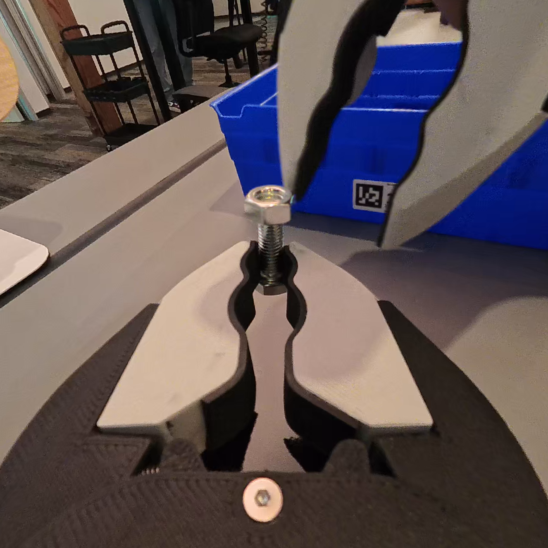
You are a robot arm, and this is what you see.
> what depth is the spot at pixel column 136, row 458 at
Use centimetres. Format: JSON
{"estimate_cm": 5.9}
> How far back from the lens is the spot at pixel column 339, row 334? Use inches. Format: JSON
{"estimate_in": 3.3}
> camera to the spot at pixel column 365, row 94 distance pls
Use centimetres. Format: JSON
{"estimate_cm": 40.4}
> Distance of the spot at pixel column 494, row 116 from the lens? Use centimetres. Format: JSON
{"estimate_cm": 8.4}
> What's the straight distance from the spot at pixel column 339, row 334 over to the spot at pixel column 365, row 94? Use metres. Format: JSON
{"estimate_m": 0.408}
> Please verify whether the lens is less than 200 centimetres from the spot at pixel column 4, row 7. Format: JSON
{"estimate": false}
